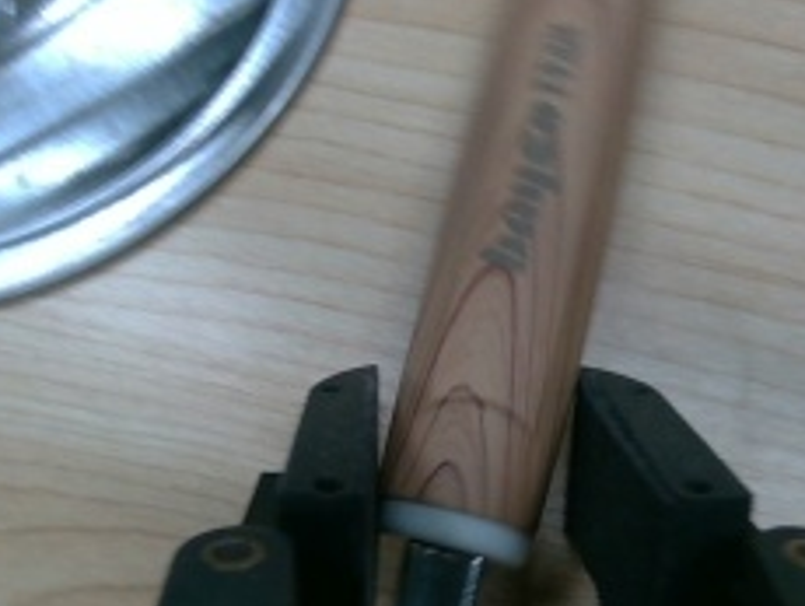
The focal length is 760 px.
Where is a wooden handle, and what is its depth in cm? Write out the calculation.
Position in the image: (509, 299)
Edge pixels: (443, 228), (600, 267)
Apparent span = √((600 - 443)² + (267 - 228)²) = 162 px
Real span ≈ 1.9 cm
Distance = focal length · real span / apparent span = 760 · 1.9 / 162 = 8.9 cm
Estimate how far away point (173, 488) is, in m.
0.114
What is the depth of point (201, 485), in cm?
11.4
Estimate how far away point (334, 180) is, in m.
0.122
